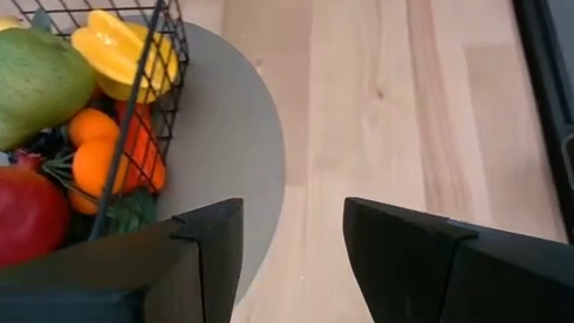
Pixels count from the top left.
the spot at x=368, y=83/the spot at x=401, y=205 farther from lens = the spot at x=368, y=83
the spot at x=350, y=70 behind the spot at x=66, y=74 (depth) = 11.1 centimeters
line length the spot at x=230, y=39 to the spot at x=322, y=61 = 10.6 centimeters
